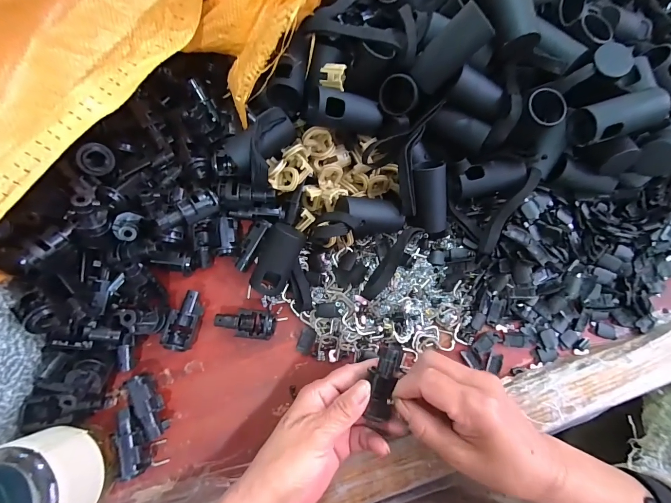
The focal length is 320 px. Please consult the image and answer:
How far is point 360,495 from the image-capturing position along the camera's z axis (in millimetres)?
258

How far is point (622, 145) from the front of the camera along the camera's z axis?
0.271 metres

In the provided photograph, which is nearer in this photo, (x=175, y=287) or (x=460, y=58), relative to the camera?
(x=460, y=58)

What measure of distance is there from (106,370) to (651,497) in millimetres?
414

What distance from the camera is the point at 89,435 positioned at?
0.255m

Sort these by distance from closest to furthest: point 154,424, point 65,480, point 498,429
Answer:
point 498,429 → point 65,480 → point 154,424

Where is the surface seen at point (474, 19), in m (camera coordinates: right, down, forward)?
(0.103, -0.172, 0.234)

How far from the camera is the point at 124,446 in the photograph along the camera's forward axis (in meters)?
0.260

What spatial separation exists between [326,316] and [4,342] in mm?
250

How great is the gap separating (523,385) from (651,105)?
256 millimetres

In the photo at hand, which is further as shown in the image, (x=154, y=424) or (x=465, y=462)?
(x=154, y=424)

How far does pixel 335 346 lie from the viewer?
29.6 centimetres

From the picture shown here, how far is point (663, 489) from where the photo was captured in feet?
0.684

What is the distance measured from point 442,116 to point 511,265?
6.04 inches

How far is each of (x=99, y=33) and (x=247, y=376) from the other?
31.0 cm

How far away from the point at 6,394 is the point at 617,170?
0.543 meters

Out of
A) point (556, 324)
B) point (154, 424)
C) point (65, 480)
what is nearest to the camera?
point (65, 480)

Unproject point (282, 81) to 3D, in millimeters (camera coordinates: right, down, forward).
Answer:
(-45, -143, 267)

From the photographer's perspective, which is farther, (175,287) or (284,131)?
(175,287)

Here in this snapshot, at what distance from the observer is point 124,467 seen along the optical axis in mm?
252

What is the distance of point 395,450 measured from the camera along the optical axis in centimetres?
26.8

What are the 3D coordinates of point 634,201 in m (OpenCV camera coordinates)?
(0.293, -0.049, 0.310)

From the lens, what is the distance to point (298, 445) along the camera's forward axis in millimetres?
209
